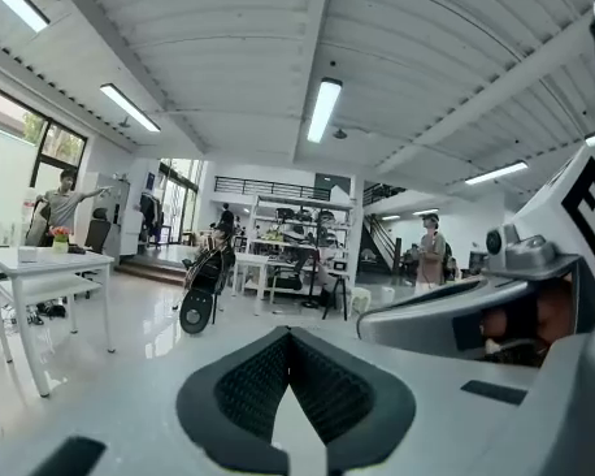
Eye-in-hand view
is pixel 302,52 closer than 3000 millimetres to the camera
yep

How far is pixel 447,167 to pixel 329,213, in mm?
Around 2671 millimetres, point to point.

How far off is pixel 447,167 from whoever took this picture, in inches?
132.0 inches or so.

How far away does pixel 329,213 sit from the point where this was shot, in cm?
Somewhere near 360.9 centimetres.

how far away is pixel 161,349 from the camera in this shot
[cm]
Estimated at 138.0 centimetres.

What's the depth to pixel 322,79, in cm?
That's 146.9 centimetres.

